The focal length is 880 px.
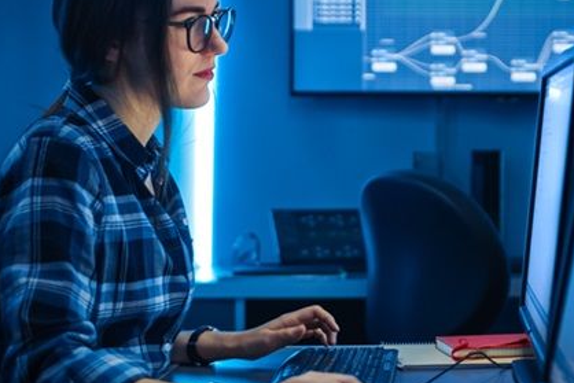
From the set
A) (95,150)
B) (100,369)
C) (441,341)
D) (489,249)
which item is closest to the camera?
(100,369)

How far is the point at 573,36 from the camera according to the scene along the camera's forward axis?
314 cm

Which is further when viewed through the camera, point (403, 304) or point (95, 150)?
point (403, 304)

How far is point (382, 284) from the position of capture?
2244mm

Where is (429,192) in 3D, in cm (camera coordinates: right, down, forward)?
(33, 0, 206)

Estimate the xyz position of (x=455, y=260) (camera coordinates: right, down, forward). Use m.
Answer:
(0.39, 0.16, 2.04)

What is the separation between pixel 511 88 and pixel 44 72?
5.49ft

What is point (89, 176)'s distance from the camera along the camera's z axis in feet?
3.52

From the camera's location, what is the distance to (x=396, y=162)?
322 cm

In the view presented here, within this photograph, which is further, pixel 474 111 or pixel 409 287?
pixel 474 111

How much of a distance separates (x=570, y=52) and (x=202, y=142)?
229 centimetres

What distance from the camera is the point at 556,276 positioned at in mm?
1004

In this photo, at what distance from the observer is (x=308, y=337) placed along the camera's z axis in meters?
1.40

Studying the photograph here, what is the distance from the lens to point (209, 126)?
324 cm

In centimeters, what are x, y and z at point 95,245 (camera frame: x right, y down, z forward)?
(-23, 6, 108)

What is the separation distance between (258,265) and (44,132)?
195 centimetres

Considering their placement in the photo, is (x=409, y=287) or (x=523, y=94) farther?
(x=523, y=94)

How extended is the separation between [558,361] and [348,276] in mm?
1847

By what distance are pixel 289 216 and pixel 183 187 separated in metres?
0.48

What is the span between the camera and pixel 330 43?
315cm

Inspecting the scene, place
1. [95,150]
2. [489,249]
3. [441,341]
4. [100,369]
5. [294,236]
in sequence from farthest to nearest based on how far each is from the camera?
1. [294,236]
2. [489,249]
3. [441,341]
4. [95,150]
5. [100,369]

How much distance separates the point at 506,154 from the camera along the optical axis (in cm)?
322

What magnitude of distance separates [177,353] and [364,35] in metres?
1.99
